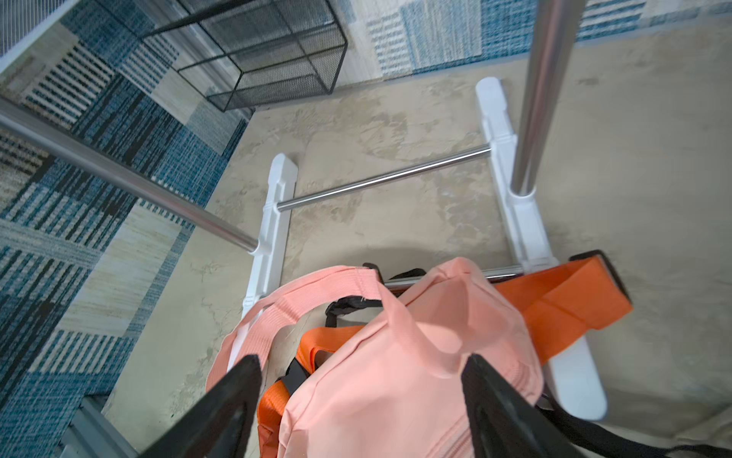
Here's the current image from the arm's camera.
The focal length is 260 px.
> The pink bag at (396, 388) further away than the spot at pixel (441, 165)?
Nope
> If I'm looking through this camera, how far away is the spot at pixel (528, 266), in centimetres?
The depth is 26.7 centimetres.
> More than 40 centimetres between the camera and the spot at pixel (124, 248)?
Yep
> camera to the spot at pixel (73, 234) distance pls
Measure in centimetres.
49.4 centimetres, roughly.
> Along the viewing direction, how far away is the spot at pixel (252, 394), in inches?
Roughly 3.6 inches.
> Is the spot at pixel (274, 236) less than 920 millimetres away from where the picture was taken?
Yep
